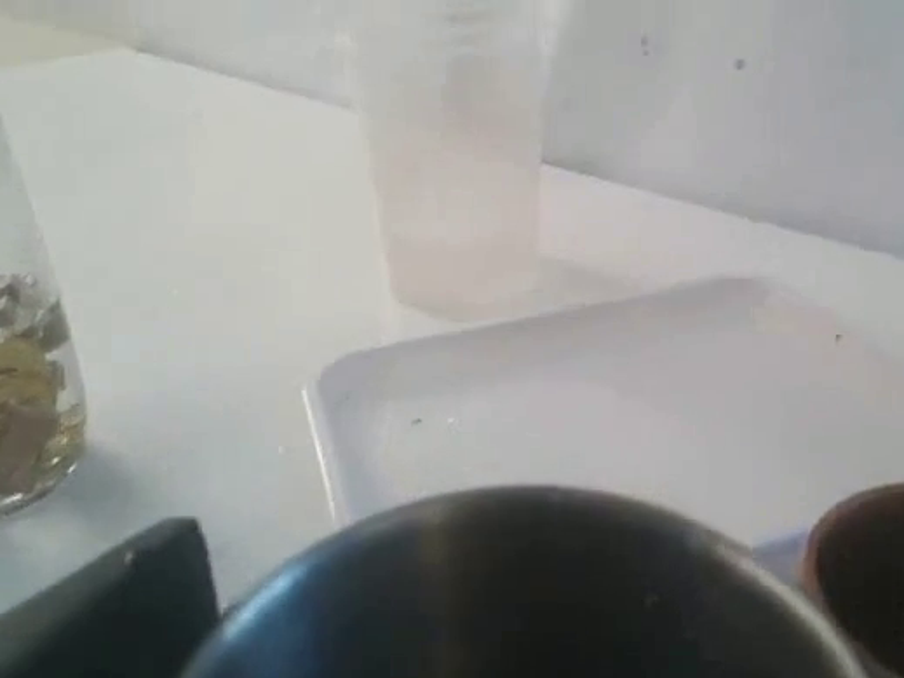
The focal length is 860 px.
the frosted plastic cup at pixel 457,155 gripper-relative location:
left: 1.8in, up: 1.2in, forward: 13.2in
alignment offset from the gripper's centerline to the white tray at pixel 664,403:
right: 1.9in, down: 2.6in
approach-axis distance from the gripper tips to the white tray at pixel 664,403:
9.6in
